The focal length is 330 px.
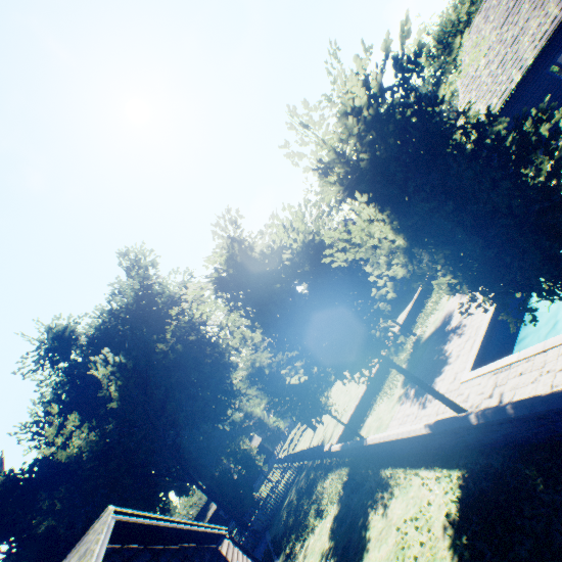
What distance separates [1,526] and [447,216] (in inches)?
1671

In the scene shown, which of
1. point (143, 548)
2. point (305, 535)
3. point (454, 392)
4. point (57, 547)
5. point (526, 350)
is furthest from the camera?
point (57, 547)

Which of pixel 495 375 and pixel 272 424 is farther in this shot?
pixel 272 424

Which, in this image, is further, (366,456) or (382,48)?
(366,456)

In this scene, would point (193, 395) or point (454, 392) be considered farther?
point (193, 395)

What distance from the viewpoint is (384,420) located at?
15.0m

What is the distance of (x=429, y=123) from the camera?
4.41m

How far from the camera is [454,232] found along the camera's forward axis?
3.94 metres

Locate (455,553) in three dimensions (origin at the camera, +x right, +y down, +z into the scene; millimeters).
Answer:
(3315, 5168, 5987)

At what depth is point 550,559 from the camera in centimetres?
432

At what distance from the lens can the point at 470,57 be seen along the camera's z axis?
396cm

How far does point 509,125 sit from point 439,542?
73.8ft

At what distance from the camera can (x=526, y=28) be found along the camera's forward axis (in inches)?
678

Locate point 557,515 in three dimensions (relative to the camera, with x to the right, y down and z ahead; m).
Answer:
(4.08, 3.45, 4.60)

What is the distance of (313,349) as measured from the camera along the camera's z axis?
917 cm

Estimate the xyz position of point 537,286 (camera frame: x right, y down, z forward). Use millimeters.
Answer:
(2657, 59, 3277)

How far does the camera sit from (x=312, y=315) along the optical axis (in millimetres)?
8809

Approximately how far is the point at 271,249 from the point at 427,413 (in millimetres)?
7772

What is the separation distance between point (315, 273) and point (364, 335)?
86.8 inches

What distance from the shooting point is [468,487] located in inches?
264

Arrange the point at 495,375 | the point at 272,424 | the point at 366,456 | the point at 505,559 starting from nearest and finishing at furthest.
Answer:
1. the point at 505,559
2. the point at 495,375
3. the point at 366,456
4. the point at 272,424

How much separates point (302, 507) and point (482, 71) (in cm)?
2915

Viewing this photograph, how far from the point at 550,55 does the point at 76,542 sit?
50146 mm
